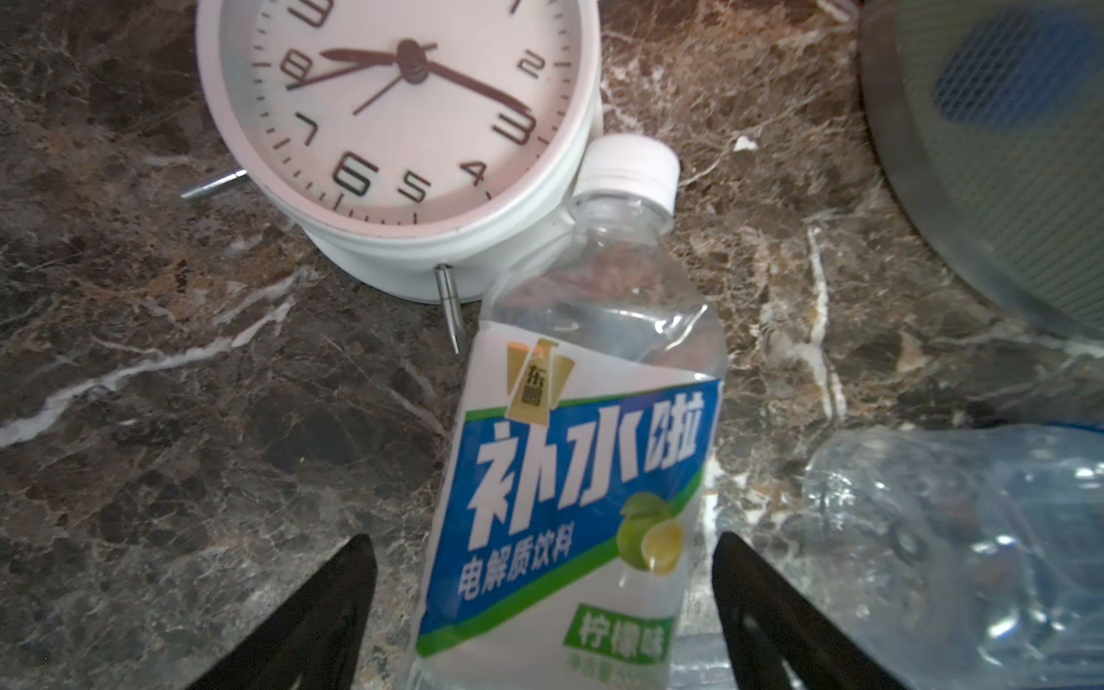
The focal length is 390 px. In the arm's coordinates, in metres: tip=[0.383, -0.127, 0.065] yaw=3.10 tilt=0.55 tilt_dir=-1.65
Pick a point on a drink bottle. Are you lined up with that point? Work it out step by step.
Drink bottle: pixel (574, 466)
Spot straight below the gripper: (537, 556)
Error right in the image ≈ 0.008 m
Error up in the image ≈ 0.021 m
Image right, in the arm's axes = (cos(yaw), sin(yaw)) = (cos(3.10), sin(3.10)) = (-0.999, 0.042)
Image up, in the arm's axes = (-sin(yaw), cos(yaw)) = (-0.042, -0.999)
Move = error right × image right + error up × image up = 0.008 × (-0.999, 0.042) + 0.021 × (-0.042, -0.999) = (-0.009, -0.021) m
Goal = tip + move = (0.383, -0.127) + (-0.009, -0.021) = (0.374, -0.148) m
Distance to move = √((-0.009)² + (-0.021)²) = 0.023 m
Lined up (within 0.02 m)? 0.023 ≥ 0.02, so no
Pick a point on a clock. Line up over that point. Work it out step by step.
Clock: pixel (406, 119)
Spot straight below the gripper: (537, 556)
Error right in the image ≈ -0.035 m
Error up in the image ≈ 0.106 m
Image right, in the arm's axes = (cos(yaw), sin(yaw)) = (cos(3.10), sin(3.10)) = (-0.999, 0.042)
Image up, in the arm's axes = (-sin(yaw), cos(yaw)) = (-0.042, -0.999)
Move = error right × image right + error up × image up = -0.035 × (-0.999, 0.042) + 0.106 × (-0.042, -0.999) = (0.031, -0.107) m
Goal = tip + move = (0.383, -0.127) + (0.031, -0.107) = (0.414, -0.234) m
Distance to move = √(0.031² + (-0.107)²) = 0.111 m
Lined up to begin with (within 0.02 m)? 0.111 ≥ 0.02, so no
